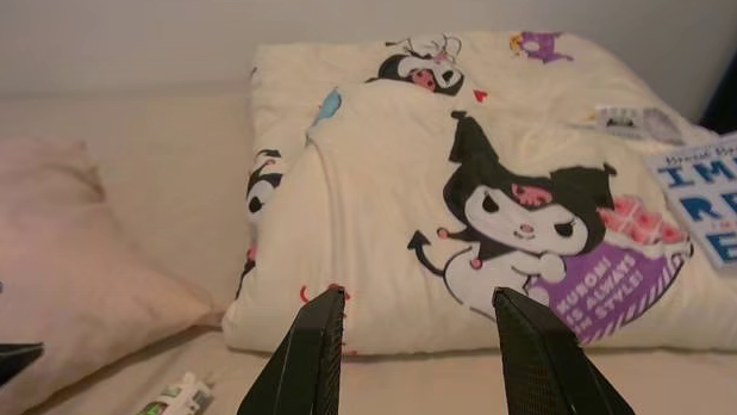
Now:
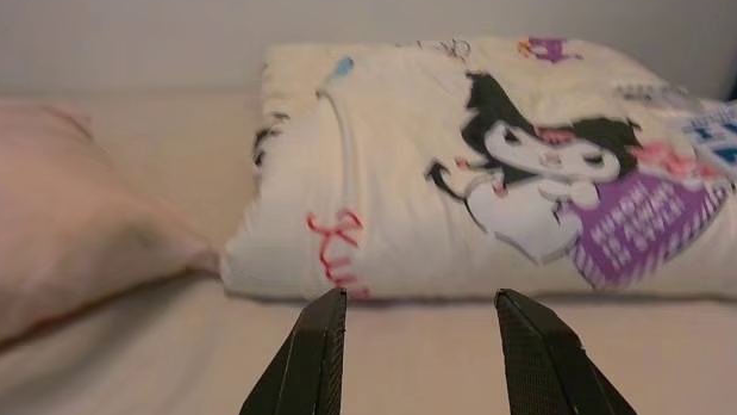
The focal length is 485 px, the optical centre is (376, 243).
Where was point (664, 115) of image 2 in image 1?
[642, 149]
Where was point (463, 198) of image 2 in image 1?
[442, 272]
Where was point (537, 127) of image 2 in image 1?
[516, 181]
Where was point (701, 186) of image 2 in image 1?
[661, 253]
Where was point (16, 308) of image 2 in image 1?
[45, 384]
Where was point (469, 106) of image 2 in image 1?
[453, 159]
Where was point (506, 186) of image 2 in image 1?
[481, 260]
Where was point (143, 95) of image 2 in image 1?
[134, 99]
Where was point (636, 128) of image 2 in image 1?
[611, 174]
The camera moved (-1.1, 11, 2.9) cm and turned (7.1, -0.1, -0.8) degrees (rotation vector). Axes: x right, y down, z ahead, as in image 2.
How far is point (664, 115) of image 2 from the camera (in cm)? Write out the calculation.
Same point in image 1: (642, 149)
Lens distortion: small
Corrected for the turn = (642, 149) rotated by (-7.1, 0.1, 0.8) degrees = (640, 214)
Shift in y = 214 - 115 = 99 px
Pixels from centre = 214 - 243 = -29 px
Depth = (focal length × move down - pixels from centre × move ahead) / shift = (485 × 11 - (-29) × 2.9) / 99 = (5335 - (-84.1)) / 99 = 5419.1 / 99 = 54.7 cm
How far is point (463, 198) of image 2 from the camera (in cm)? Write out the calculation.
Same point in image 1: (442, 272)
Lens distortion: small
Corrected for the turn = (442, 272) rotated by (-7.1, 0.1, 0.8) degrees = (443, 334)
Shift in y = 334 - 198 = 136 px
Pixels from centre = 334 - 243 = 91 px
Depth = (focal length × move down - pixels from centre × move ahead) / shift = (485 × 11 - 91 × 2.9) / 136 = (5335 - 263.9) / 136 = 5071.1 / 136 = 37.3 cm
